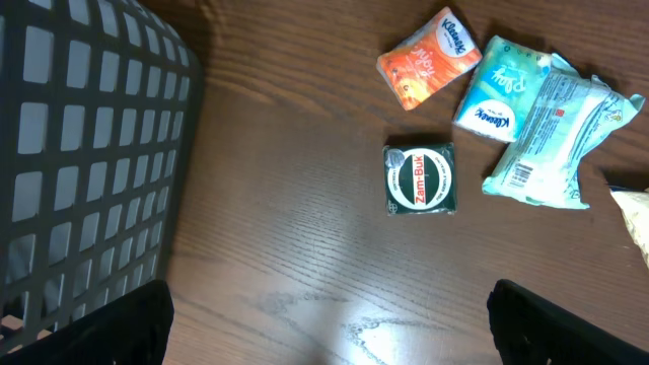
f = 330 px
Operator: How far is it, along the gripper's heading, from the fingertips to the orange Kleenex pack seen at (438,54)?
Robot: 21.7 cm
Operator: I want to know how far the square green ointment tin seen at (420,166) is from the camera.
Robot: 29.3 cm
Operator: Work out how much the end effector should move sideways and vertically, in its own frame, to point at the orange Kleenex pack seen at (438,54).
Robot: Right: 9.1 cm, then up: 4.9 cm
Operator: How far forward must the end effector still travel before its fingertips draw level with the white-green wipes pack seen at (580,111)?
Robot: 18.1 cm
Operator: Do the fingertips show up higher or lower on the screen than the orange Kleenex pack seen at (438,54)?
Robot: Lower
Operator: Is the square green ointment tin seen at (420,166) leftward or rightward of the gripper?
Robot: Right
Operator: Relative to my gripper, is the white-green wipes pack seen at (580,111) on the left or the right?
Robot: Right
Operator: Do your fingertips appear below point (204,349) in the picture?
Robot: No
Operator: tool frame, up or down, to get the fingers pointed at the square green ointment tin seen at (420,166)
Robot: Down
